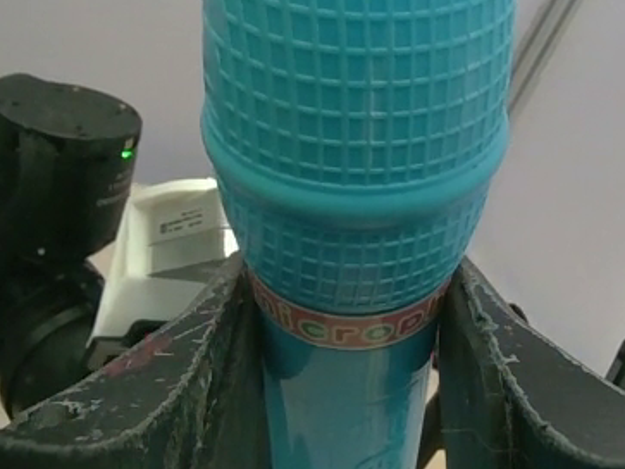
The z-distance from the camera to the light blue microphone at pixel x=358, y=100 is 8.7 cm.
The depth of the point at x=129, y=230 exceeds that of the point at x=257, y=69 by 14.9 cm.
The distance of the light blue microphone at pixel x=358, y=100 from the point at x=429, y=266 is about 3.1 cm.
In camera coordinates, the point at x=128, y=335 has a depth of 24.2 cm.
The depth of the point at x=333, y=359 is 9.5 cm.
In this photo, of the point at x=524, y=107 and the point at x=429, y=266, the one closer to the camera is the point at x=429, y=266.
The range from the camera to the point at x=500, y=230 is 96.1 cm.
